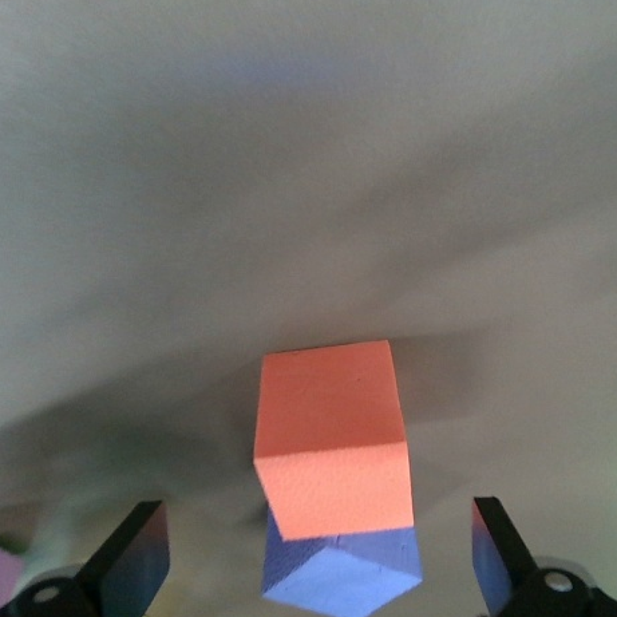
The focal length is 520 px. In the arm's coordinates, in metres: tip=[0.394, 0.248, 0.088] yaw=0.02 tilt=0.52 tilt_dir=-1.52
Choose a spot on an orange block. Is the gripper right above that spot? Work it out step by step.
Orange block: pixel (331, 441)
Going straight down, the gripper lands at: (326, 327)
Offset right in the picture ≈ 0.002 m
Offset up in the picture ≈ -0.012 m
Picture right, in the arm's axes = (cos(yaw), sin(yaw)) = (cos(0.02), sin(0.02)) = (1.000, 0.020)
Picture up, in the arm's axes = (-sin(yaw), cos(yaw)) = (-0.020, 1.000)
Move = offset right × picture right + offset up × picture up = 0.002 × (1.000, 0.020) + (-0.012) × (-0.020, 1.000) = (0.002, -0.012) m
New position = tip + move = (0.394, 0.248) + (0.002, -0.012) = (0.396, 0.236) m
Distance to move = √(0.002² + (-0.012)²) = 0.012 m
Lined up (within 0.02 m)? 0.012 < 0.02, so yes
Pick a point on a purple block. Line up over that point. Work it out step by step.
Purple block: pixel (340, 576)
Going straight down, the gripper lands at: (326, 327)
Offset right in the picture ≈ 0.004 m
Offset up in the picture ≈ -0.111 m
Picture right, in the arm's axes = (cos(yaw), sin(yaw)) = (cos(0.02), sin(0.02)) = (1.000, 0.020)
Picture up, in the arm's axes = (-sin(yaw), cos(yaw)) = (-0.020, 1.000)
Move = offset right × picture right + offset up × picture up = 0.004 × (1.000, 0.020) + (-0.111) × (-0.020, 1.000) = (0.006, -0.111) m
New position = tip + move = (0.394, 0.248) + (0.006, -0.111) = (0.400, 0.137) m
Distance to move = √(0.006² + (-0.111)²) = 0.111 m
Lined up already (within 0.02 m)? 0.111 ≥ 0.02, so no
